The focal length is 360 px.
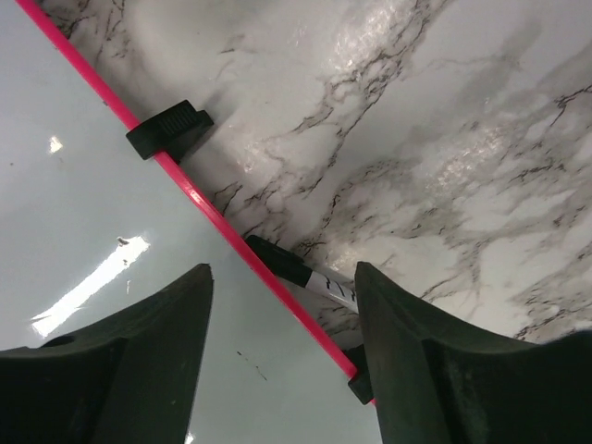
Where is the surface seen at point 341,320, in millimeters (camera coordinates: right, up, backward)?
(25, -55, -207)

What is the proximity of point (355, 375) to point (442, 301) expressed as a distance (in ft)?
0.202

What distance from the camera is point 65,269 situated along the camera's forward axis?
16.6cm

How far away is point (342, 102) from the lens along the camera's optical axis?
0.171 m

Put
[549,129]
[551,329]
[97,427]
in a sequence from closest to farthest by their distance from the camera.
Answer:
1. [97,427]
2. [549,129]
3. [551,329]

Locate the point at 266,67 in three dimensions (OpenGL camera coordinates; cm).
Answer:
(-1.5, 7.4, -17.1)

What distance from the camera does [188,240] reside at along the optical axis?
0.554 ft

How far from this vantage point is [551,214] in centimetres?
17.1

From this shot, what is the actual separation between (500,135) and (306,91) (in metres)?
0.092

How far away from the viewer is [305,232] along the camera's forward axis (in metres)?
0.194

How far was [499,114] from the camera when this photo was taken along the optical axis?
0.162m

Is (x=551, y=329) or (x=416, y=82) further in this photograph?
(x=551, y=329)

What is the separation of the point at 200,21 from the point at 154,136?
0.203 ft

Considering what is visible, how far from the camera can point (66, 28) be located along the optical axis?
0.181m

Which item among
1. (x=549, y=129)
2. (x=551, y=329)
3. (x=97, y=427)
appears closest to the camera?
(x=97, y=427)

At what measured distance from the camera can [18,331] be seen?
169mm

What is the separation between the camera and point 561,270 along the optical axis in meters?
0.178

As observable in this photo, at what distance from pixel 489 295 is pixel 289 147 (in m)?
0.129

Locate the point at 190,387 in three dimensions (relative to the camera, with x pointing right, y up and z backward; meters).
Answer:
(-0.033, -0.050, -0.110)

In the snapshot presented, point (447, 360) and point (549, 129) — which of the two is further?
point (549, 129)

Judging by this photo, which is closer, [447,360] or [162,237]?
[447,360]

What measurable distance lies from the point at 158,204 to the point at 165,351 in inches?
3.58

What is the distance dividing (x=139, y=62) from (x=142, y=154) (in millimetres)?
60
